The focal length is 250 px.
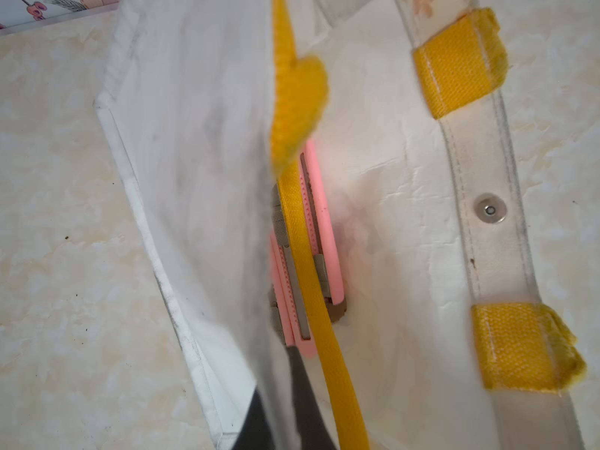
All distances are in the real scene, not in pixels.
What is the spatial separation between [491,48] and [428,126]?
40 mm

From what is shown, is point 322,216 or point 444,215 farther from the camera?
point 322,216

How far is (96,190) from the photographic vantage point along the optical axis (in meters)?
0.275

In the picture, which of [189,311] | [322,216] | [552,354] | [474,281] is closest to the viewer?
[552,354]

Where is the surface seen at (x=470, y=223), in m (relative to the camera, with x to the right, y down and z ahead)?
(0.091, -0.001, 0.143)

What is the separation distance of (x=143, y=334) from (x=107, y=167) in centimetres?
18.3

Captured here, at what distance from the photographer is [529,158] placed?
290 millimetres

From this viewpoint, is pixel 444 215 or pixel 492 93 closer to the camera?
pixel 492 93

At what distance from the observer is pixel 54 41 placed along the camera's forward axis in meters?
0.273

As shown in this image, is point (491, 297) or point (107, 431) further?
point (107, 431)

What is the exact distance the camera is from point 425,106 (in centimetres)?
14.2

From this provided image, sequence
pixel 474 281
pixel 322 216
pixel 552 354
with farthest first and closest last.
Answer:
1. pixel 322 216
2. pixel 474 281
3. pixel 552 354

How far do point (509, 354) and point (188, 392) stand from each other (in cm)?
29.4

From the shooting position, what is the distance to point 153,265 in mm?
272

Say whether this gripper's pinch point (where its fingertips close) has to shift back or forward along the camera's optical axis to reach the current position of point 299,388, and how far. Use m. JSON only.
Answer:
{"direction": "back", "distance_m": 0.022}

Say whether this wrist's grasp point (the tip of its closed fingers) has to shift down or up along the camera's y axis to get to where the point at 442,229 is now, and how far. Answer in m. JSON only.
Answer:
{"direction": "up", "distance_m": 0.046}

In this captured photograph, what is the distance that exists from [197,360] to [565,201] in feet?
1.415

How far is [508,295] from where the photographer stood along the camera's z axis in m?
0.131

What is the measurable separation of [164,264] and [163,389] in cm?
13.3

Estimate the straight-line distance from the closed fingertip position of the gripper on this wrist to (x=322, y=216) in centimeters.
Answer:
9.7

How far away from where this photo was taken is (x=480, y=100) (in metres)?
0.128

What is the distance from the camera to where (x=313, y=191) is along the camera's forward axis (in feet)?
0.566

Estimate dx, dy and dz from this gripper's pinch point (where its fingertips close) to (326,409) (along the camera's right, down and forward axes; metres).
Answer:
(0.024, 0.071, 0.083)

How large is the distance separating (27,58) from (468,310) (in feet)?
1.600

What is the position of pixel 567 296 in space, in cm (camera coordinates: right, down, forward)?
(28.5, 7.2, 29.1)

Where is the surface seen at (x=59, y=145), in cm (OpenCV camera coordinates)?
(-28.0, -8.7, 27.4)

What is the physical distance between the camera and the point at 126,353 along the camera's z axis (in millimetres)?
275
